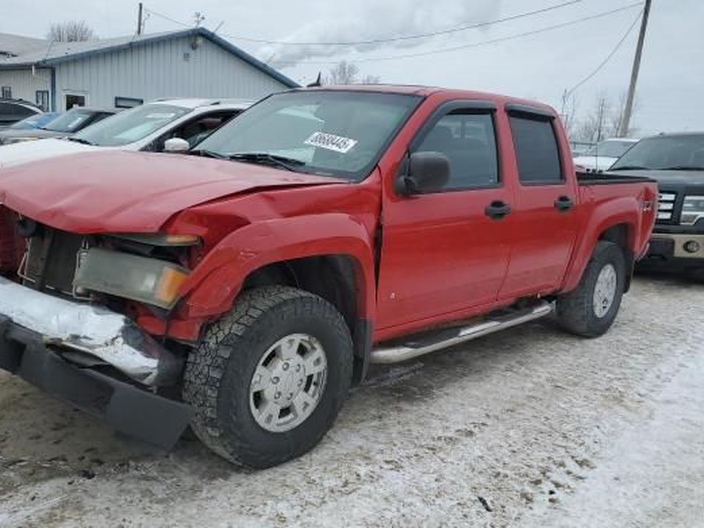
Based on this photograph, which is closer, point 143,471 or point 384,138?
point 143,471

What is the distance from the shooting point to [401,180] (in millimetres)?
3532

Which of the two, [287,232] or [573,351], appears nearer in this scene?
[287,232]

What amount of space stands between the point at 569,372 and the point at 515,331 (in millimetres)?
1041

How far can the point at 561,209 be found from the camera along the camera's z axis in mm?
4826

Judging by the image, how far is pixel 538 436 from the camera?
12.2 feet

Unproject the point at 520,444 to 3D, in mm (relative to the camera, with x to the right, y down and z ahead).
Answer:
(909, 973, 3594)

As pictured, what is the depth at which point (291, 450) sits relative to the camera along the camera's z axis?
3152 mm

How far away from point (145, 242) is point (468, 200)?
200 cm

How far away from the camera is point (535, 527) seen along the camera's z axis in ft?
9.33

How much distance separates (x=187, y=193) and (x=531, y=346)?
3.52 metres

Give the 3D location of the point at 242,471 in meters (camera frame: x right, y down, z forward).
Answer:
(-0.51, 0.96, 3.11)

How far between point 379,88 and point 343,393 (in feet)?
6.46

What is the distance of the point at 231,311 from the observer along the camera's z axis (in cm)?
289

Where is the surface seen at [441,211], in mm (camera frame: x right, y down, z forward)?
(508, -300, 3771)

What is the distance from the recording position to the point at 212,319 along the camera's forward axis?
2.85 m

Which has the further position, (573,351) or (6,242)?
(573,351)

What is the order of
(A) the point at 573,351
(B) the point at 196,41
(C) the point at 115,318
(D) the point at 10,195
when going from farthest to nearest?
(B) the point at 196,41
(A) the point at 573,351
(D) the point at 10,195
(C) the point at 115,318

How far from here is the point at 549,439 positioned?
3.69 meters

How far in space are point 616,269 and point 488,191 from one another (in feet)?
7.39

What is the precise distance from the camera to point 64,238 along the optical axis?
124 inches

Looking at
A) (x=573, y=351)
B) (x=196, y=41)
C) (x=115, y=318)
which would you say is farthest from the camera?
(x=196, y=41)

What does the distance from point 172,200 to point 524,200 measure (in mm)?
2576
